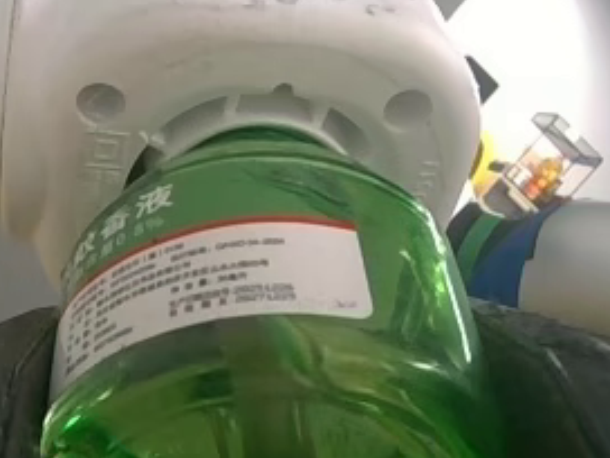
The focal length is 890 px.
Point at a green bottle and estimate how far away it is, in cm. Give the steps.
Pixel: (270, 429)
Edge pixels: (45, 421), (469, 321)
Span in pixels = √((469 - 45)² + (421 - 321)²) = 436 px
True span ≈ 3.8 cm
Distance = focal length · true span / span in pixels = 890 · 3.8 / 436 = 7.8 cm
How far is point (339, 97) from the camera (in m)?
0.100
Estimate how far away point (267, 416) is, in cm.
7.2
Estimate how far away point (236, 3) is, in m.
0.096
